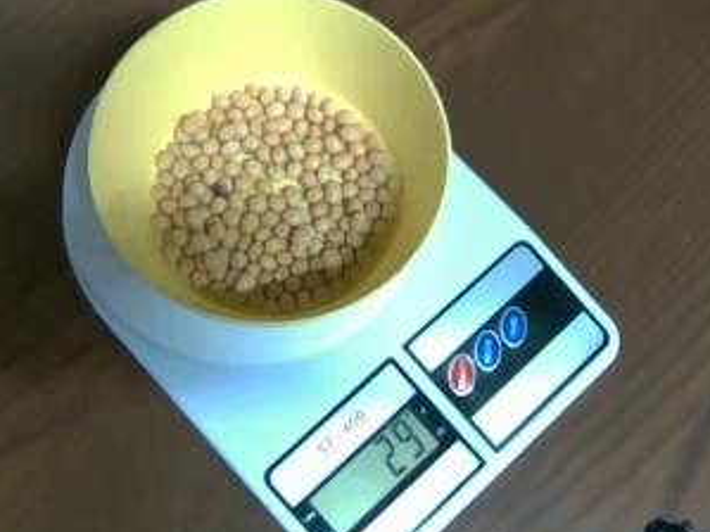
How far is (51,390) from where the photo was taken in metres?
0.309

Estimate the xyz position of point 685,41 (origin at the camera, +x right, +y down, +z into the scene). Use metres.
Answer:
(0.156, -0.106, 0.376)

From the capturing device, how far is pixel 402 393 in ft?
0.977

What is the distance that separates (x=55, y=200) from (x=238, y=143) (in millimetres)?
96

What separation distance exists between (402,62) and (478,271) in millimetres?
90

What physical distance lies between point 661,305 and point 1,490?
28.5 cm

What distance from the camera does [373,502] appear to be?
0.288 metres

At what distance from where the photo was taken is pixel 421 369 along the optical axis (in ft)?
0.989

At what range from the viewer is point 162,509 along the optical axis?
0.298 m

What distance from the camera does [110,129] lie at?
0.259m

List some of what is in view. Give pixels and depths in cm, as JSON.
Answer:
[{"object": "pale yellow round bowl", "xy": [131, 84], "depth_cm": 26.5}, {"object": "white flat digital scale", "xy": [250, 397], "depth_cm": 29.0}]

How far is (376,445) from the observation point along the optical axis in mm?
293

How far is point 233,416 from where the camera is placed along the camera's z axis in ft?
0.944

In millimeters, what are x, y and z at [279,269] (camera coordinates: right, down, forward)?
(-28, 2, 281)

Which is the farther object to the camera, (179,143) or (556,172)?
(556,172)

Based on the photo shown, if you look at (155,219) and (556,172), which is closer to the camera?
(155,219)

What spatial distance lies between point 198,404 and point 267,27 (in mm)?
141

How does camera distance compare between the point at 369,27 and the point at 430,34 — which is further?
the point at 430,34
